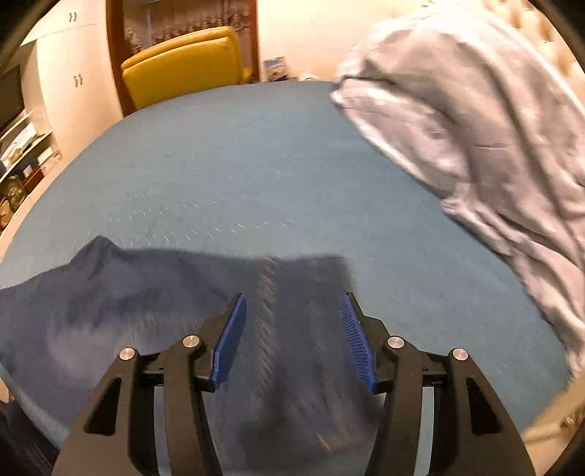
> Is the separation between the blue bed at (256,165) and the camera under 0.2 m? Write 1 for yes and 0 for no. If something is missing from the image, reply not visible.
0
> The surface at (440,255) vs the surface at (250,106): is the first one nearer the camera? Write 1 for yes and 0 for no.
1
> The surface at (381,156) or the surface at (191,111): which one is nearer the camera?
The surface at (381,156)
